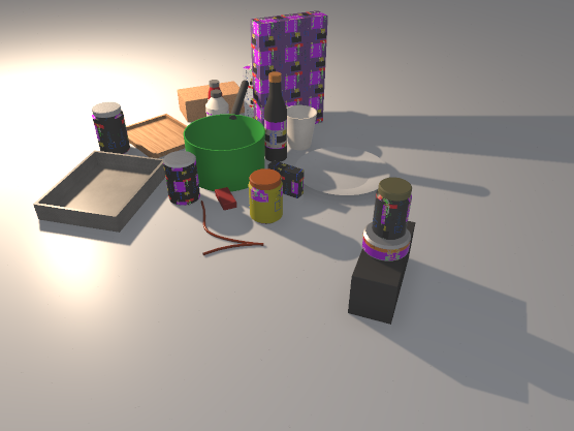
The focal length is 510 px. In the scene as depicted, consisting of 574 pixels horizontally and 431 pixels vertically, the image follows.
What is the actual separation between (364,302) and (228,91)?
934 mm

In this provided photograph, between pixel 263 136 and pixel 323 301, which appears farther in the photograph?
pixel 263 136

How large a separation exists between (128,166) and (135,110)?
380 mm

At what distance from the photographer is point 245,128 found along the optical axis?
1346mm

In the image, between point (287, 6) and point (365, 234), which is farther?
point (287, 6)

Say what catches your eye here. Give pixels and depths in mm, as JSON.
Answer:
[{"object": "bottle", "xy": [276, 121], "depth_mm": 1295}, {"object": "cup", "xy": [300, 127], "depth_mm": 1368}, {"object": "pot", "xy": [227, 136], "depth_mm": 1371}]

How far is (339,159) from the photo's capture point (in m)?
1.366

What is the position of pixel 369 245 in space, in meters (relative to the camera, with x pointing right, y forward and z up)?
(0.145, 0.894, -0.053)

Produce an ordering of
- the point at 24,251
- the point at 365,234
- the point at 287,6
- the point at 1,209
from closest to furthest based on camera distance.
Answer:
the point at 365,234 → the point at 24,251 → the point at 1,209 → the point at 287,6

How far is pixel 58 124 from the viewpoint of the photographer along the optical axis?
5.066 feet

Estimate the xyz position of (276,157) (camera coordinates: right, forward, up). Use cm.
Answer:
(-2.9, 135.6, 15.4)

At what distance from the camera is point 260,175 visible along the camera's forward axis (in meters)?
1.108

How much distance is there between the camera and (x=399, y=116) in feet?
5.259

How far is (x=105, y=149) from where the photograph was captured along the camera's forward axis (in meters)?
1.368

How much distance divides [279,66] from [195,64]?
0.690 m

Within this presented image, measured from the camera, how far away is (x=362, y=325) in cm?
89.7

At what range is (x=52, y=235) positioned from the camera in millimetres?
1105

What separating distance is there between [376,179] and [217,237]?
1.436ft
